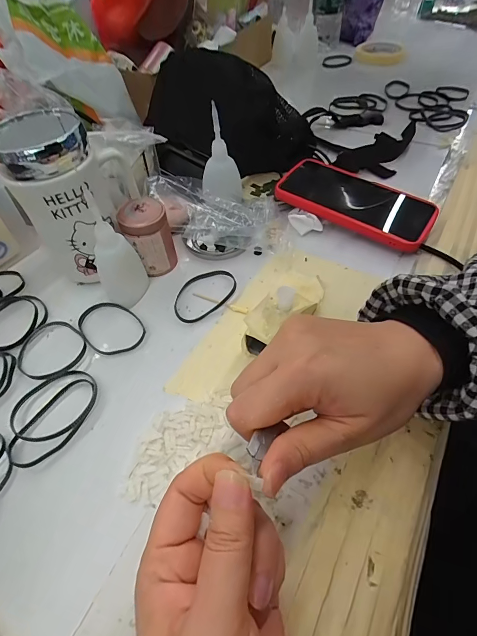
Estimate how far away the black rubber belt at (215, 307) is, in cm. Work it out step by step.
Opposite edges: (175, 315), (233, 276)
True span: about 6.8 cm
Span in the image = sqrt((233 - 175)^2 + (315 - 276)^2) = 70 px
Focal length: about 350 px
Depth = focal length * true span / span in the image = 350 * 6.8 / 70 = 34.0 cm
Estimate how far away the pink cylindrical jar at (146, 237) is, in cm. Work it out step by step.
Opposite edges: (137, 198), (159, 276)
True span: about 8.1 cm
Span in the image = sqrt((159 - 137)^2 + (276 - 198)^2) = 81 px
Depth = focal length * true span / span in the image = 350 * 8.1 / 81 = 35.0 cm
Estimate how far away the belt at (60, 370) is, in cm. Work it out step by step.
Opposite edges: (19, 350), (86, 350)
True span: about 5.9 cm
Span in the image = 86 - 19 = 67 px
Depth = focal length * true span / span in the image = 350 * 5.9 / 67 = 30.8 cm
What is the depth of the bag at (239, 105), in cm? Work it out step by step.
Opposite edges: (155, 81), (313, 151)
True span: about 22.8 cm
Span in the image = sqrt((313 - 155)^2 + (151 - 81)^2) = 173 px
Depth = focal length * true span / span in the image = 350 * 22.8 / 173 = 46.1 cm
